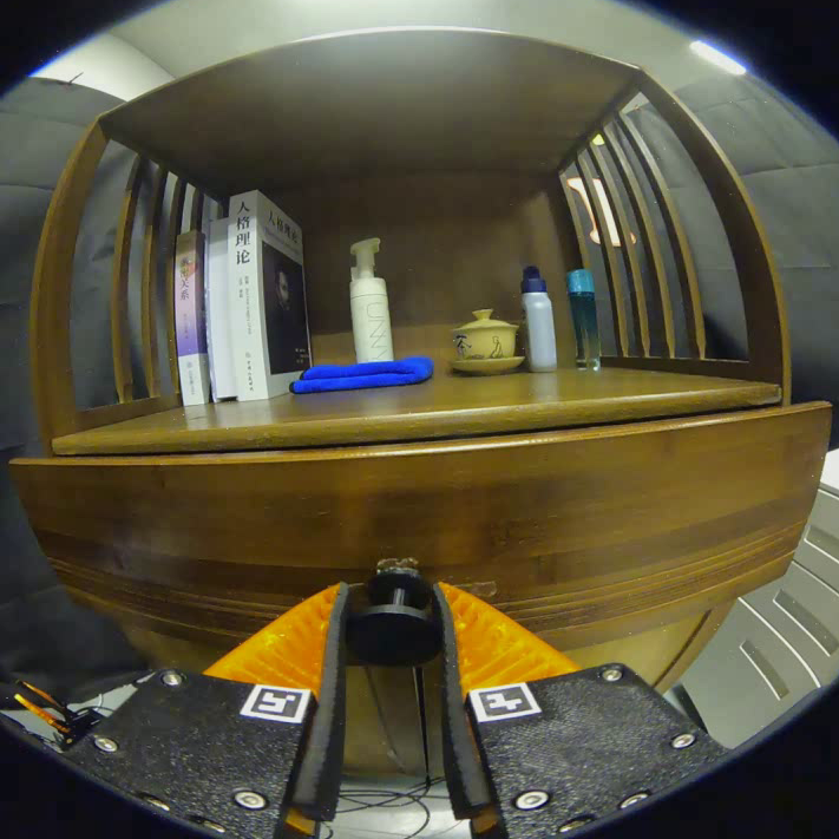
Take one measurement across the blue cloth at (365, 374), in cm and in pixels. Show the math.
True size ≈ 14.1 cm
Opposite edges: (296, 380), (432, 369)
Size in pixels = √((432 - 296)² + (380 - 369)²) = 136 px
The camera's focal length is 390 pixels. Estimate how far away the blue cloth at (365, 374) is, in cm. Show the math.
Distance from the camera = focal length · true size / size in pixels = 390 · 14.1 / 136 = 40.4 cm
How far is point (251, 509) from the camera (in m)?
0.16
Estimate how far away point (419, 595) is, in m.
0.14
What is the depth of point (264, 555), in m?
0.16
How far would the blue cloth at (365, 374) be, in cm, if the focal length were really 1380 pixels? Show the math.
Distance from the camera = focal length · true size / size in pixels = 1380 · 14.1 / 136 = 143.1 cm
